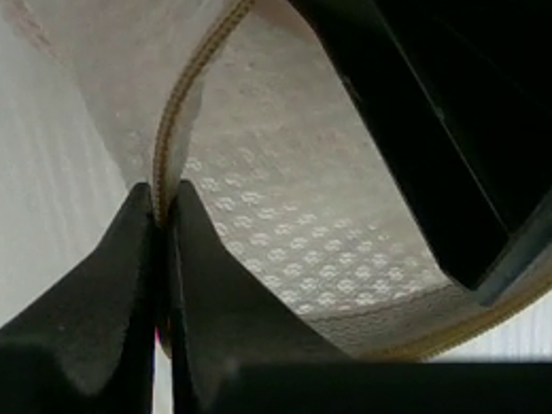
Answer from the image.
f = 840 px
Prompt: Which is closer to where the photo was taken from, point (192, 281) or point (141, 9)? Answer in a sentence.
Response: The closer one is point (192, 281).

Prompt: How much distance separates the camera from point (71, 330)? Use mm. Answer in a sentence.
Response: Its depth is about 84 mm.

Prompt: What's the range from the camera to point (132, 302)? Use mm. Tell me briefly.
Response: Looks like 93 mm.

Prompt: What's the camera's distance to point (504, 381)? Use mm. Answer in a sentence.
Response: That's 36 mm.

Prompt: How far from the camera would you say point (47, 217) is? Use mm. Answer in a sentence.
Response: It's roughly 210 mm from the lens.

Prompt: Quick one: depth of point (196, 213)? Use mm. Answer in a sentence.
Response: Point (196, 213) sits about 128 mm away.

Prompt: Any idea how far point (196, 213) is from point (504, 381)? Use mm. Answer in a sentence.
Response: I'd say 95 mm.

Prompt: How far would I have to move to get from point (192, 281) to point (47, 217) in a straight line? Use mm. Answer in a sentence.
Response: I get 120 mm.

